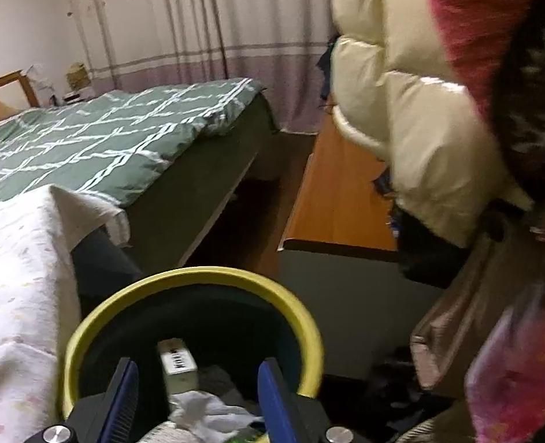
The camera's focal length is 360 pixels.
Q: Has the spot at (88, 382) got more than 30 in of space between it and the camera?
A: No.
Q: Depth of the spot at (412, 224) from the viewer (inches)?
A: 16.1 in.
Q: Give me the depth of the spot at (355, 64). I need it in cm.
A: 33.7 cm.
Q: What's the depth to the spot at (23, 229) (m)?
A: 0.372 m.
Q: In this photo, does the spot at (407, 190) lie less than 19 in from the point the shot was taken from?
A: Yes.
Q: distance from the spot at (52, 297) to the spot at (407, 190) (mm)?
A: 347 mm.
